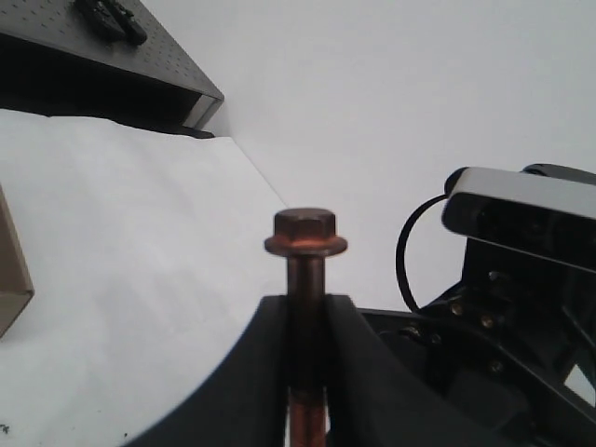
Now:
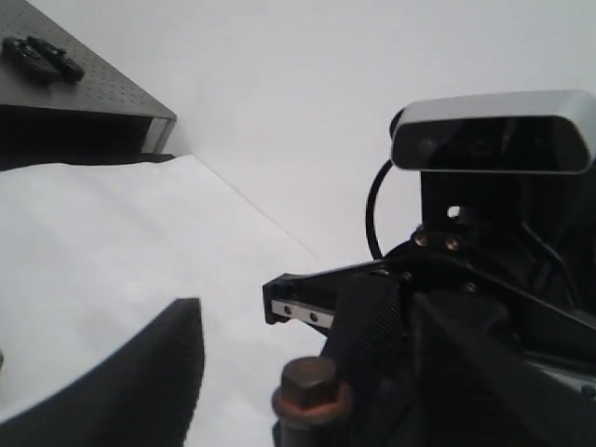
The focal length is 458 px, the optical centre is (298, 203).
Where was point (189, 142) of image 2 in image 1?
[231, 124]
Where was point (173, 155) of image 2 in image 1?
[213, 134]
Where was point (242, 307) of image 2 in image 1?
[254, 295]
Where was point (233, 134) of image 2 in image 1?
[275, 125]
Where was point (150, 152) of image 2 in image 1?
[191, 126]
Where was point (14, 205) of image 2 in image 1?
[59, 150]
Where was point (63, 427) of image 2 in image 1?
on the gripper
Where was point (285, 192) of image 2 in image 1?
[314, 192]
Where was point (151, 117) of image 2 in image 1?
[200, 93]
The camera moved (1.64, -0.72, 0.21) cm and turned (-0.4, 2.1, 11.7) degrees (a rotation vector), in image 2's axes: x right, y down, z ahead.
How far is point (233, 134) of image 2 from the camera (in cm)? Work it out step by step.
Same point in image 1: (275, 125)
Lens distortion: small
Without the rotation = (275, 125) rotated by (0.4, -2.1, -11.7) degrees = (242, 130)
Disparity in x = 242 - 233 = 9 px, too small to triangulate
Depth ≈ 81.1 cm
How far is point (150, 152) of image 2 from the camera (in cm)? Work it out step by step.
Same point in image 1: (191, 126)
Lens distortion: small
Without the rotation = (191, 126) rotated by (0.4, -2.1, -11.7) degrees = (159, 147)
Disparity in x = 159 - 150 = 9 px, too small to triangulate
Depth ≈ 84.5 cm
